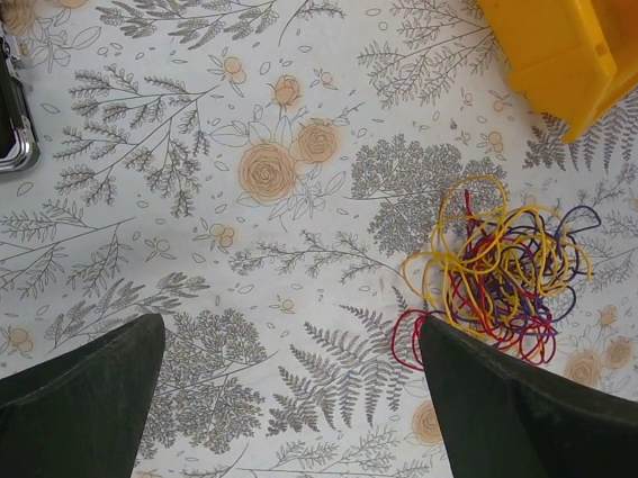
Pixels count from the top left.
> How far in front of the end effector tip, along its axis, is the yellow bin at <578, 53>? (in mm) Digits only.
193
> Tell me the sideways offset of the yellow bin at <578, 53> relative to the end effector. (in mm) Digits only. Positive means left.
-173
